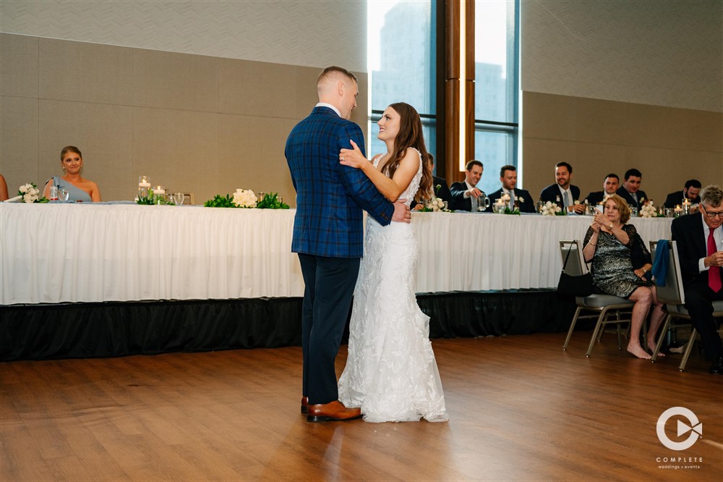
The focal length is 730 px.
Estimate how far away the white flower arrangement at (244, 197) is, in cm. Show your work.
Edge pixels: (232, 198), (257, 198)
Actual size ≈ 19.7 cm
Apparent size = 257 − 232 = 25 px
Distance = focal length × actual size ÷ apparent size = 730 × 19.7 ÷ 25 = 575.2 cm
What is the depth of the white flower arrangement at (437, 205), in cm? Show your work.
Edge pixels: (423, 204), (448, 204)
Actual size ≈ 21.4 cm
Apparent size = 448 − 423 = 25 px
Distance = focal length × actual size ÷ apparent size = 730 × 21.4 ÷ 25 = 624.9 cm
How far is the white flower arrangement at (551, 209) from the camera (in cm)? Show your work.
Edge pixels: (539, 208), (561, 208)
Actual size ≈ 20.8 cm
Apparent size = 561 − 539 = 22 px
Distance = focal length × actual size ÷ apparent size = 730 × 20.8 ÷ 22 = 690.2 cm
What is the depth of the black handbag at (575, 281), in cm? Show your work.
Edge pixels: (572, 243), (572, 297)
Actual size ≈ 41.2 cm
Apparent size = 297 − 243 = 54 px
Distance = focal length × actual size ÷ apparent size = 730 × 41.2 ÷ 54 = 557.0 cm
